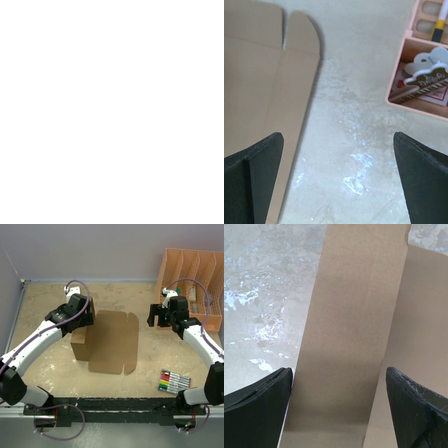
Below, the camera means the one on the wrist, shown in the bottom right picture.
Give me the depth of the surface at [327, 241]. In millimeters, please. A rough figure will do. Don't use digits.
Answer: one hundred thirty-six millimetres
I'd like to know which is nearer the camera: the surface at [411, 326] or the surface at [388, 285].
Answer: the surface at [388, 285]
What is the depth value of the paper box seen at [348, 317] in millimeters? A rough figure will do. Don't use digits.
Answer: one hundred thirty-seven millimetres
Work out how far the surface at [248, 306] is from the camera's viewpoint. In millimeters, please. A rough figure will do. Don't use digits.
Answer: three hundred nineteen millimetres
Tell me the distance from the viewpoint to the surface at [306, 433]. In millimeters, please. A rough figure will do. Don't use digits.
Answer: one hundred thirty-seven millimetres
